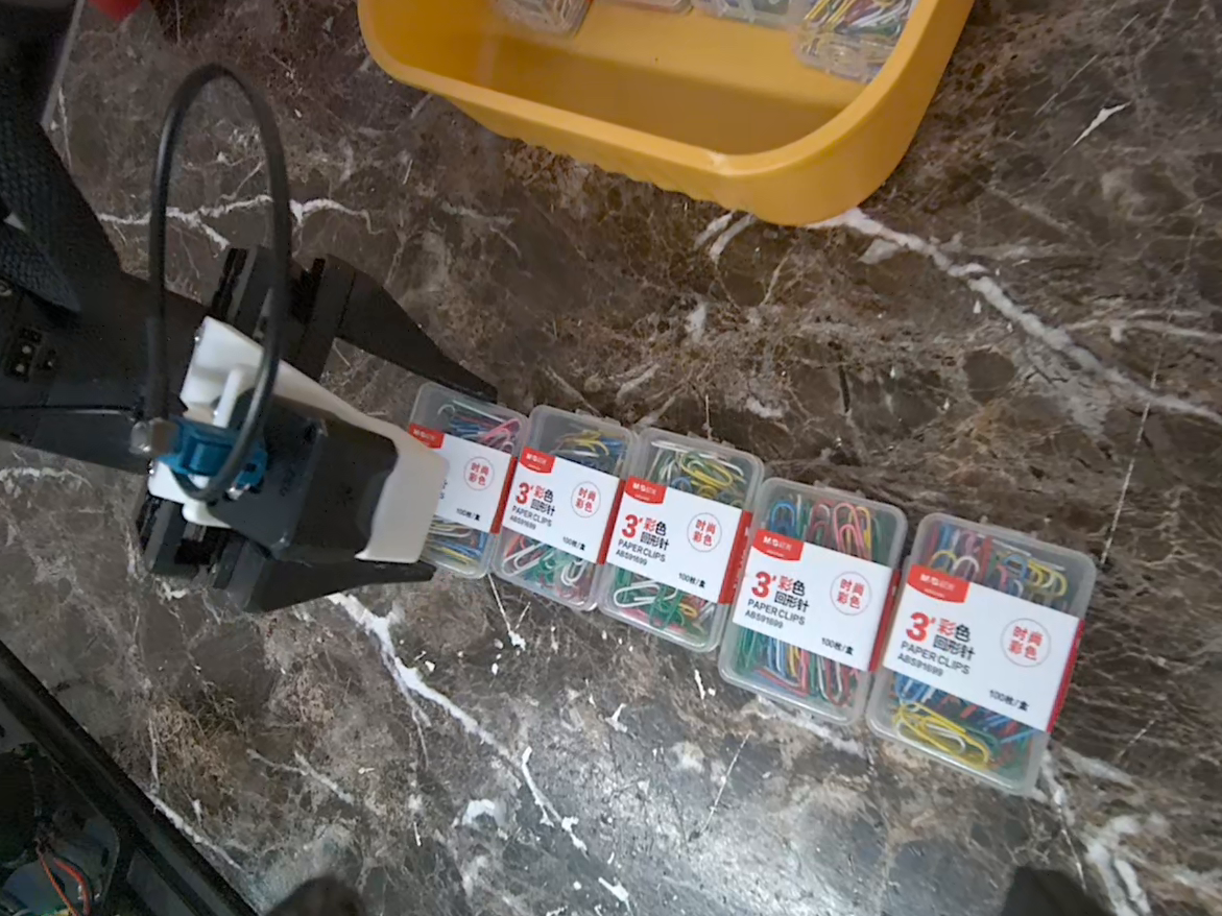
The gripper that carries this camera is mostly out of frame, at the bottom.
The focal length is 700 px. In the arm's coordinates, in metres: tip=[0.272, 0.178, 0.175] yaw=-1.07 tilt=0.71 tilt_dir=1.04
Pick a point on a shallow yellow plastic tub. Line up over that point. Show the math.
Shallow yellow plastic tub: pixel (680, 100)
Spot straight below the gripper: (866, 737)
Error right in the picture ~ -0.073 m
Error up in the picture ~ 0.239 m
Picture right, in the arm's axes = (cos(yaw), sin(yaw)) = (cos(-1.07), sin(-1.07)) = (0.480, -0.877)
Picture up, in the arm's axes = (-sin(yaw), cos(yaw)) = (0.877, 0.480)
Move = error right * picture right + error up * picture up = -0.073 * (0.480, -0.877) + 0.239 * (0.877, 0.480) = (0.175, 0.179) m
New position = tip + move = (0.272, 0.178) + (0.175, 0.179) = (0.447, 0.357) m
Length of the move = sqrt(0.175**2 + 0.179**2) = 0.250 m
Lined up before the move (within 0.02 m)? 0.250 >= 0.02, so no
